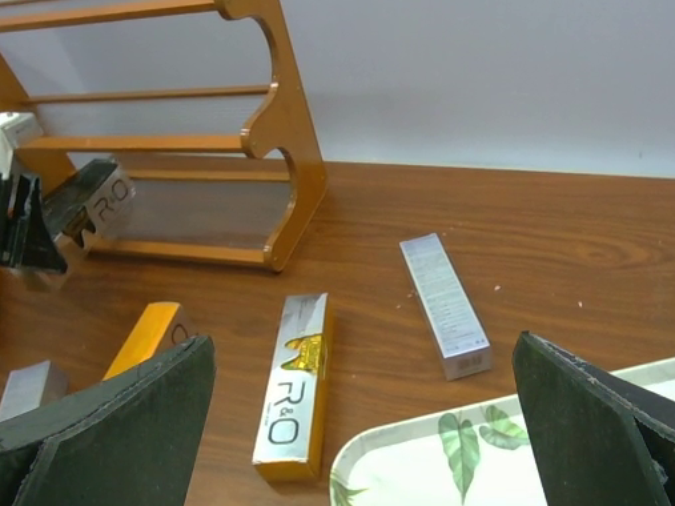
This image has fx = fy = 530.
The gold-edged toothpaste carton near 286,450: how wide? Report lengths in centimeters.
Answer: 5 cm.
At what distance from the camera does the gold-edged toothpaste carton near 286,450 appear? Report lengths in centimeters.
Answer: 43 cm.
